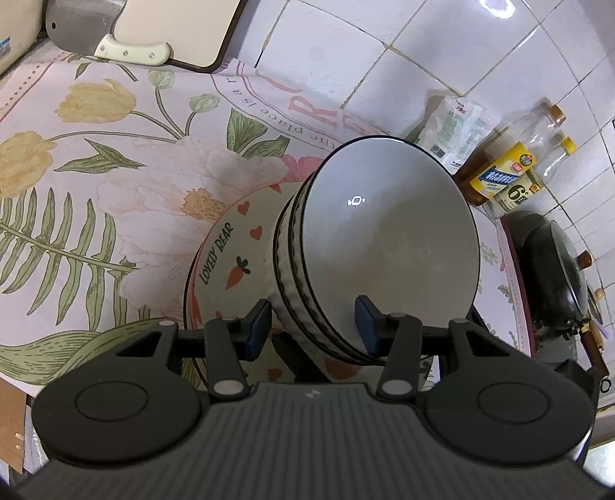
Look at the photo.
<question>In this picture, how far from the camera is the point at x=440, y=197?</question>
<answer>Around 7 inches</answer>
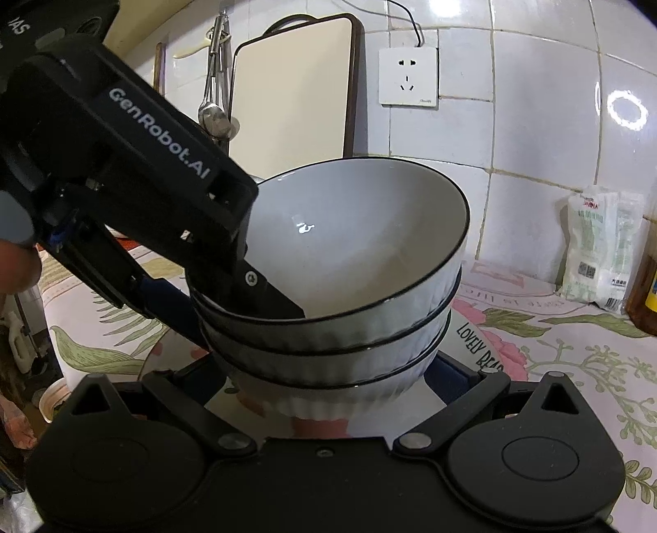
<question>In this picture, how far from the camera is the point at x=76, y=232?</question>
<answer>Around 4 inches</answer>
